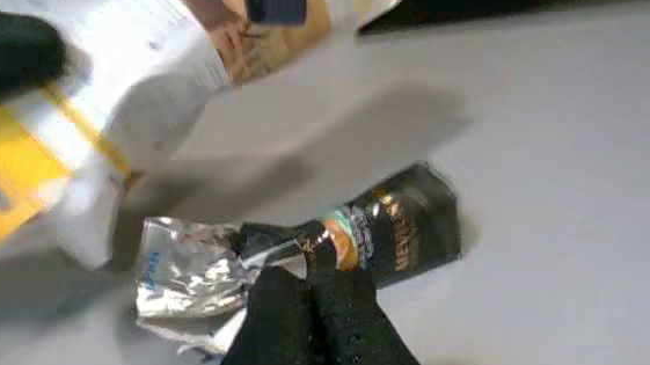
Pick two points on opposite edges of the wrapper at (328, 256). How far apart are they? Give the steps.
Actual span ≈ 12.3 cm
Edges: (137, 296), (458, 229)
Apparent span = sqrt((458 - 137)^2 + (296 - 229)^2) = 328 px
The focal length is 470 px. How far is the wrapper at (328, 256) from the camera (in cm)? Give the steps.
Depth = focal length * actual span / apparent span = 470 * 12.3 / 328 = 17.6 cm
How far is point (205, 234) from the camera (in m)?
0.168
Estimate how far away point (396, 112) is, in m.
0.339
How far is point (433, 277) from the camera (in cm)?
19.4
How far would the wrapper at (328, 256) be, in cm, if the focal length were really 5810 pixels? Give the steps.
Depth = focal length * actual span / apparent span = 5810 * 12.3 / 328 = 217.9 cm
